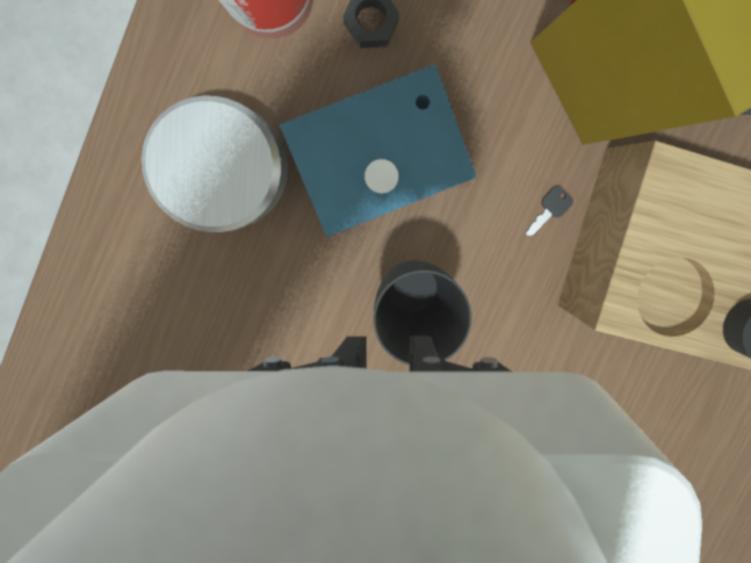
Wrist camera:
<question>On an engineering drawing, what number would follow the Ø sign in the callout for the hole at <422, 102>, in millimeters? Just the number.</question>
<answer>10</answer>
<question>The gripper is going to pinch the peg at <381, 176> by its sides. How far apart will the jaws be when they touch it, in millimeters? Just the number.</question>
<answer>21</answer>
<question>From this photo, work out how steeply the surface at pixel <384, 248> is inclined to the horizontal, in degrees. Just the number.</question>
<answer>0</answer>
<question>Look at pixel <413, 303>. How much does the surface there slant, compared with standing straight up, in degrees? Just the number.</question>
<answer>90</answer>
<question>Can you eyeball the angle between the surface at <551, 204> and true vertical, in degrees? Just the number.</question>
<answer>88</answer>
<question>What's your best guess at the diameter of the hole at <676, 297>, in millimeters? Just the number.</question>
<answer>51</answer>
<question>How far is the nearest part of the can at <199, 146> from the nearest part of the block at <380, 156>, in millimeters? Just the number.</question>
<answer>6</answer>
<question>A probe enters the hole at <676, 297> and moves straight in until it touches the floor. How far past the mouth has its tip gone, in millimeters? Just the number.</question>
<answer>12</answer>
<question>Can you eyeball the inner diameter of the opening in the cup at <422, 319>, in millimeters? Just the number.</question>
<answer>53</answer>
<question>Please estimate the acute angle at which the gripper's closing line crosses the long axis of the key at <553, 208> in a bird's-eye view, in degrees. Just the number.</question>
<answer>47</answer>
